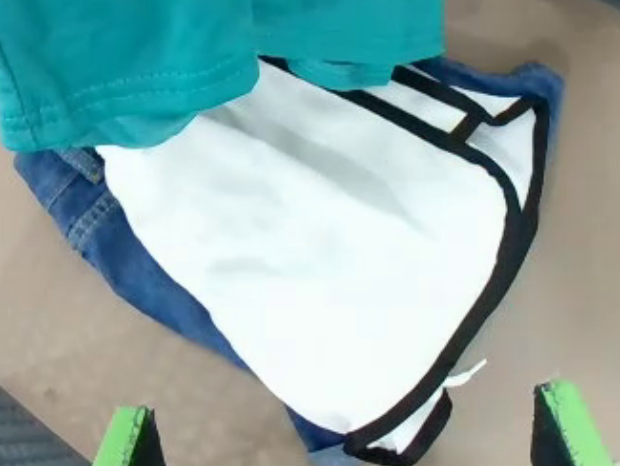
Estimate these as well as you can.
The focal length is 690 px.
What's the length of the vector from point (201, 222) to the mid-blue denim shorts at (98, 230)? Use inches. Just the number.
2.9
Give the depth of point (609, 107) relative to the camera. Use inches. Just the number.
16.7
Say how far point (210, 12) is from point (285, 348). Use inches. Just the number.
8.3
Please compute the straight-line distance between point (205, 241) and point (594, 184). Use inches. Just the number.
9.7
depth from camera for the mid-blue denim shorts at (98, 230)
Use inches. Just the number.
16.5
